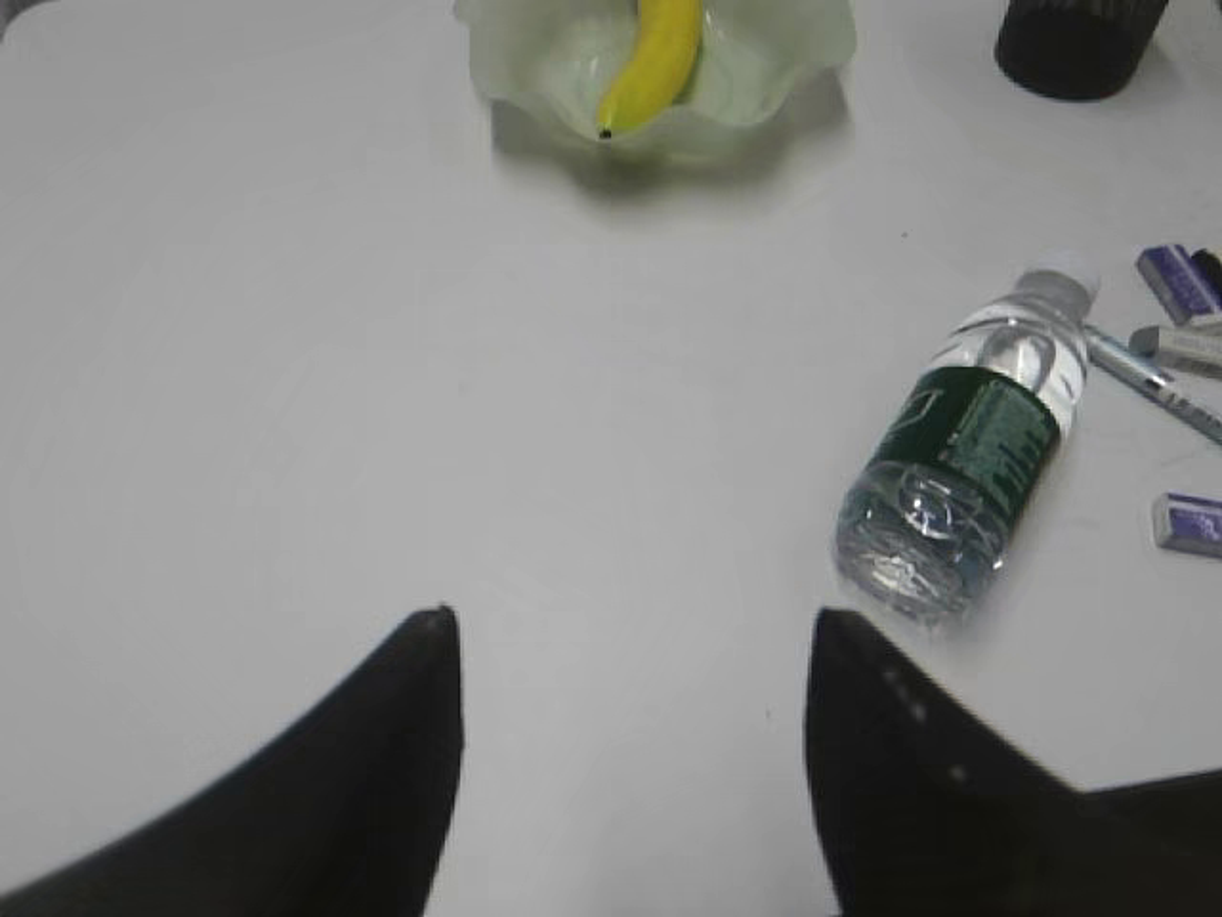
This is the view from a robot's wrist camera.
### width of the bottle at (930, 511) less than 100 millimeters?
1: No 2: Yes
2

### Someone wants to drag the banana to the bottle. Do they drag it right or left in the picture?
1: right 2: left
1

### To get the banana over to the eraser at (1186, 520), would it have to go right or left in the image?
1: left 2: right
2

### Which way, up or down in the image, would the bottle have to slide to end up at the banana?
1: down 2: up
2

